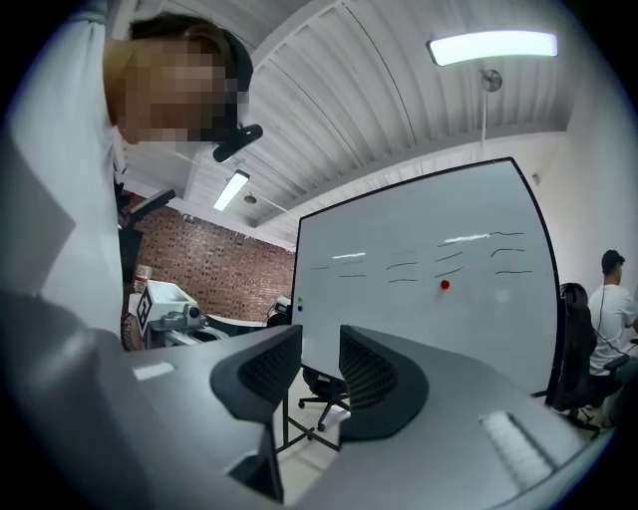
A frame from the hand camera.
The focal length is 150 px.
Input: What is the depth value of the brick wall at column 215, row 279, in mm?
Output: About 3133 millimeters.
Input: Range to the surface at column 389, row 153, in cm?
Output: Looks like 166.1 centimeters.
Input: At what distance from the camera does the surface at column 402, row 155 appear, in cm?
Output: That's 159.1 centimeters.
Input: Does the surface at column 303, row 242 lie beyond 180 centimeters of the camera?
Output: Nope.
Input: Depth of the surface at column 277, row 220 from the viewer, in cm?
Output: The surface at column 277, row 220 sits about 351.1 centimeters away.
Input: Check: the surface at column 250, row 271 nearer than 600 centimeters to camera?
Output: Yep.
